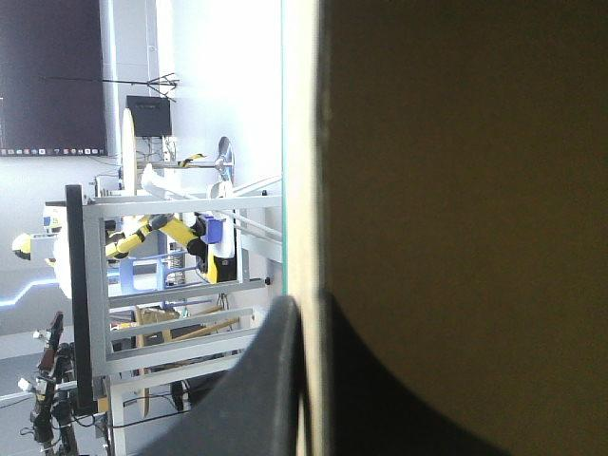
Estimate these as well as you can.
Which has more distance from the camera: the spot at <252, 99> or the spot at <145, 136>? My answer is the spot at <145, 136>.
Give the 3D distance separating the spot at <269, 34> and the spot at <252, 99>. Approximately 0.50m.
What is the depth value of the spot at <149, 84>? The depth is 5.68m.
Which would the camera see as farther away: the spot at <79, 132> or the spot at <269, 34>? My answer is the spot at <79, 132>.
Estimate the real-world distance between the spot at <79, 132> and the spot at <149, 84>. They're about 0.99m apart.
